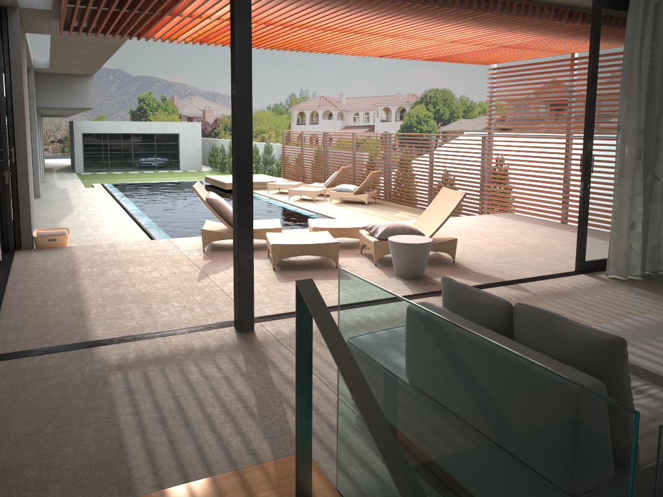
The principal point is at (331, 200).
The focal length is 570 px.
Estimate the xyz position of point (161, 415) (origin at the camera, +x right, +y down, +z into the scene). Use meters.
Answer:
(-0.92, 1.16, 3.09)

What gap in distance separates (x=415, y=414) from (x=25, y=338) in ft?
11.4

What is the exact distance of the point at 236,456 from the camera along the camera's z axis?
2.71 m

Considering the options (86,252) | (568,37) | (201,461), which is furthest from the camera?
(568,37)

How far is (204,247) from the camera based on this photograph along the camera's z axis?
7.20 metres

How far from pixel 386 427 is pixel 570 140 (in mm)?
8792

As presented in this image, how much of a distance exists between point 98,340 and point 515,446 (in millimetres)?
3447

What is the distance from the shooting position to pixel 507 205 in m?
10.7

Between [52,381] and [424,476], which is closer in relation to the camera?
[424,476]

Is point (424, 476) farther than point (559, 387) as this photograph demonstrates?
Yes

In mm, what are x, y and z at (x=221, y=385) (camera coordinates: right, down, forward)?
(-661, 1115, 3448)

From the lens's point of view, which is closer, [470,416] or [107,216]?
[470,416]

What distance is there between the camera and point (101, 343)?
4075mm

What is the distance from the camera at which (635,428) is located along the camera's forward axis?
1.17 meters

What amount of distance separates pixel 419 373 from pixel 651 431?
104 centimetres

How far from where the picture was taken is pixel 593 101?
19.8 feet

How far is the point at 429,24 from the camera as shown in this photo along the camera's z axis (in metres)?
6.77

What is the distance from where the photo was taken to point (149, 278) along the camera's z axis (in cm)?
592

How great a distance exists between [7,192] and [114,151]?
26.0 metres

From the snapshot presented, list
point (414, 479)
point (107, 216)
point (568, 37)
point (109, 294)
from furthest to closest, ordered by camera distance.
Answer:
point (107, 216) > point (568, 37) > point (109, 294) > point (414, 479)

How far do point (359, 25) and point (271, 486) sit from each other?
559 centimetres

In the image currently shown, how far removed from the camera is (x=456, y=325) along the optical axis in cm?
168

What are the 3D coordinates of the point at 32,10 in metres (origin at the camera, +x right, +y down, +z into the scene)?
(-3.69, -2.35, 7.05)
